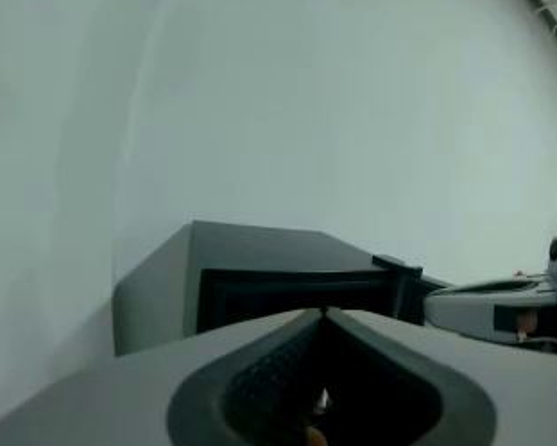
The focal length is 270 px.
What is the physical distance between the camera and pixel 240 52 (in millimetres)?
629

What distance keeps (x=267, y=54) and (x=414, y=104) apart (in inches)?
22.12

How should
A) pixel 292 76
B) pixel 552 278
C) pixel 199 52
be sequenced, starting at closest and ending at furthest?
1. pixel 552 278
2. pixel 199 52
3. pixel 292 76

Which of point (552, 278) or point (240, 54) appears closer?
point (552, 278)

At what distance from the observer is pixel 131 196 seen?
2.068ft

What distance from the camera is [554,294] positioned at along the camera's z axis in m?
0.131

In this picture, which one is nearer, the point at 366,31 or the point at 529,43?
the point at 366,31

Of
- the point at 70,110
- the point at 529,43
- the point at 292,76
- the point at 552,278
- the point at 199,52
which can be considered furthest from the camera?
the point at 529,43

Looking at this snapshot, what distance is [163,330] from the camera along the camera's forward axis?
728 millimetres

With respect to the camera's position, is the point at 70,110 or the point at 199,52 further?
the point at 199,52

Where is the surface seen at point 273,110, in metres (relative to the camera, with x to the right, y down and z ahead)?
(-0.019, -0.304, 0.692)

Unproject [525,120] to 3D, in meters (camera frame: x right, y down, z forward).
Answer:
(1.440, -0.556, 1.119)

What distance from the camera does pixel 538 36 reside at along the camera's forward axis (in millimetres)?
1072

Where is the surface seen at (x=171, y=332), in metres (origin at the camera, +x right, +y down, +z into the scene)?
(-0.299, 0.306, 0.735)

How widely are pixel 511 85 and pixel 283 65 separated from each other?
1333 mm

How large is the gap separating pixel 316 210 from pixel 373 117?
1.184 feet

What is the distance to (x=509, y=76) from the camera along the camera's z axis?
100.7 centimetres

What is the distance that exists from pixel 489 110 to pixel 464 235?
63.0 cm

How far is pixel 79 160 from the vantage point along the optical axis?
0.518 metres

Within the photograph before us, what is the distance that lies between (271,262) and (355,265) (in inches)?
6.29

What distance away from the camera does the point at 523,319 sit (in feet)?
0.468

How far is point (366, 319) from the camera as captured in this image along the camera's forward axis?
0.099 m

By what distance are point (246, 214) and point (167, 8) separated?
0.579 meters
